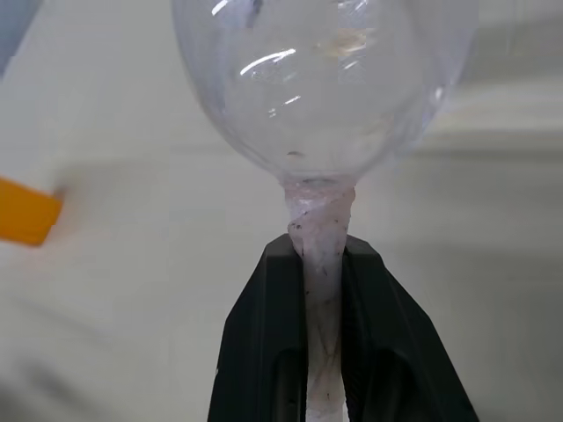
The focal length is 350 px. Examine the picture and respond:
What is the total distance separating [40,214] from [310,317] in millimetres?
345

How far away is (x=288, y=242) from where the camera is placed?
3.18 inches

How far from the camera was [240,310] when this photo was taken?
6.6 centimetres

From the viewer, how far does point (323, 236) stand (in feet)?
0.247

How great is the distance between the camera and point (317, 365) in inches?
3.03

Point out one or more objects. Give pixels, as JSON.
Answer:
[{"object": "wine glass", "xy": [326, 79]}]

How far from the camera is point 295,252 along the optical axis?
0.076 metres

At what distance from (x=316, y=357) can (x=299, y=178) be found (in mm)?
40

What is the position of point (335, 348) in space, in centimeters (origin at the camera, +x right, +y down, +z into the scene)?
(1.3, 3.0, 7.6)

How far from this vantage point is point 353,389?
0.226 ft

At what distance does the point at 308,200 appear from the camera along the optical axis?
7.6 cm

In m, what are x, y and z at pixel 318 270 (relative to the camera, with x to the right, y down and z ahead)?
(0.010, 0.012, 0.075)

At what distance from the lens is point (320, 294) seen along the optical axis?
0.075m

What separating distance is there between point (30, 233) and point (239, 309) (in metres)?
0.346
